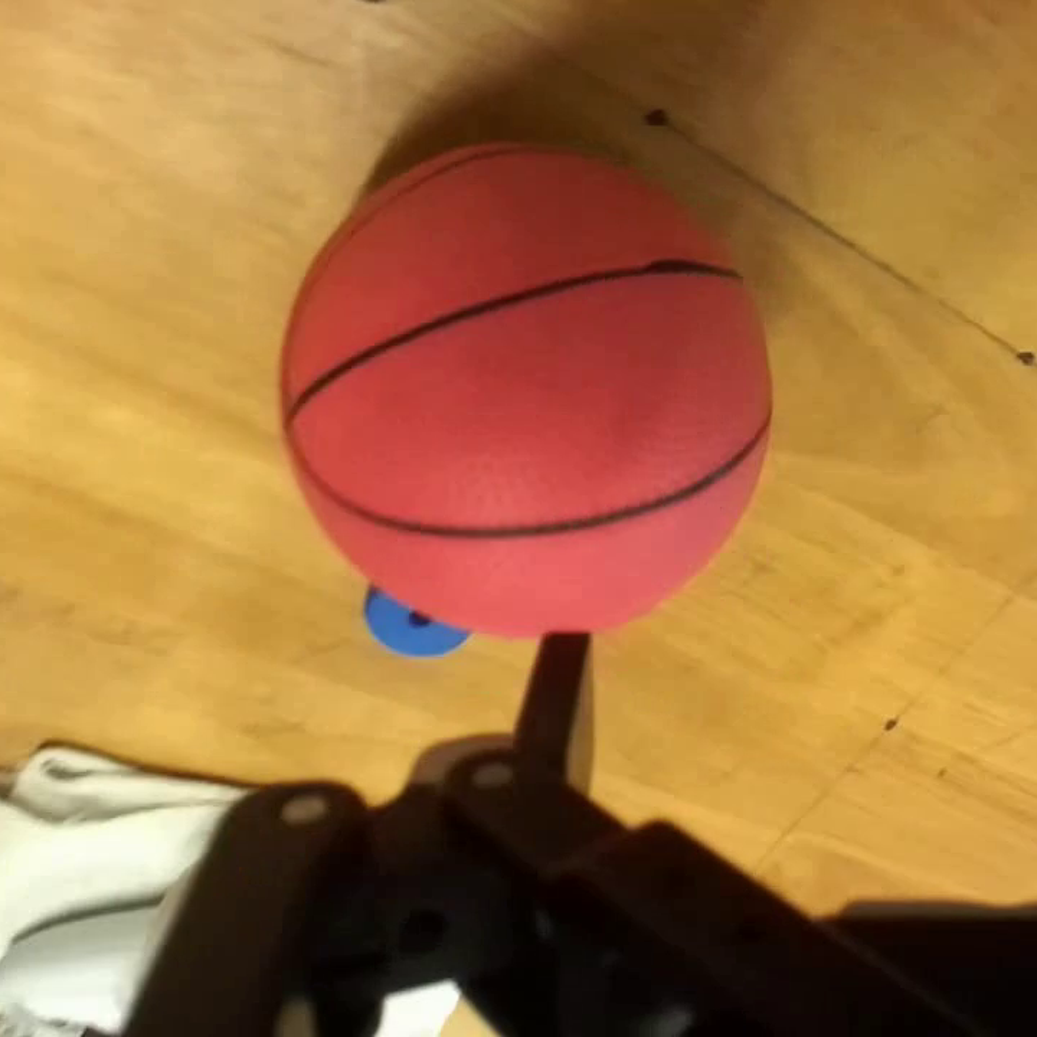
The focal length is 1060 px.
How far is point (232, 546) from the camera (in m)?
0.350
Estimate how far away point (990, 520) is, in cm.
38.6
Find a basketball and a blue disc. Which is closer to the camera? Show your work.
Basketball: at (530, 365), depth ≈ 20.7 cm
Blue disc: at (421, 645), depth ≈ 37.2 cm
Compare the depths: 20.7 < 37.2
Answer: basketball
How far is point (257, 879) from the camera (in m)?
0.096
